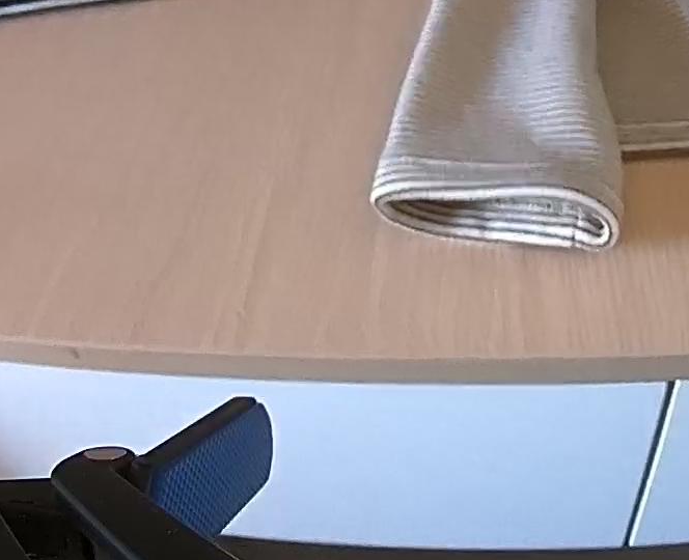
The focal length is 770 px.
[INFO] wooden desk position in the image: (99, 198)
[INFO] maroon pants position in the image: not in this picture
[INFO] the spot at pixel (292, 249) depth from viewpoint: 28 centimeters
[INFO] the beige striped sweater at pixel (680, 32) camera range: 31 centimeters
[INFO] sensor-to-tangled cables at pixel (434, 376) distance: not visible
